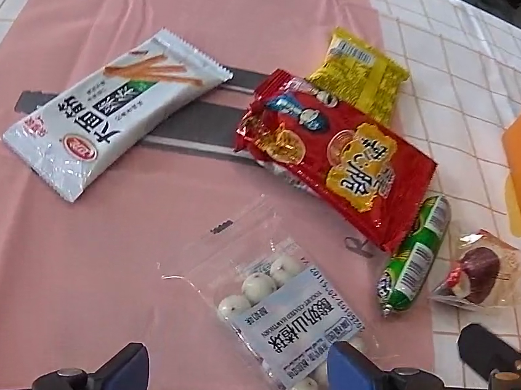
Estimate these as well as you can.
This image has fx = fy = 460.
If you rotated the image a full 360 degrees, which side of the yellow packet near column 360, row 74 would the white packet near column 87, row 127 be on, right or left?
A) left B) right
A) left
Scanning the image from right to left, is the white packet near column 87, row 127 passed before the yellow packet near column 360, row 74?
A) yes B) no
B) no
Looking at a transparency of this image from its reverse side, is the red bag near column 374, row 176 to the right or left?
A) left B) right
A) left
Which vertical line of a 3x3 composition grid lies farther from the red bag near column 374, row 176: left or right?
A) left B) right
A) left
